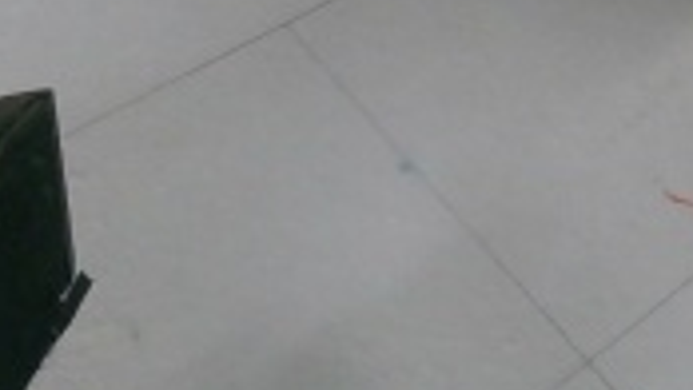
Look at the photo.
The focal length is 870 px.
In this image, the depth of pixel x=296, y=141 is roughly 17.0 cm.
In camera coordinates, pixel x=368, y=117 has a depth of 17.5 cm.
From the viewpoint of this photo, pixel x=328, y=177 is 16.6 cm away.
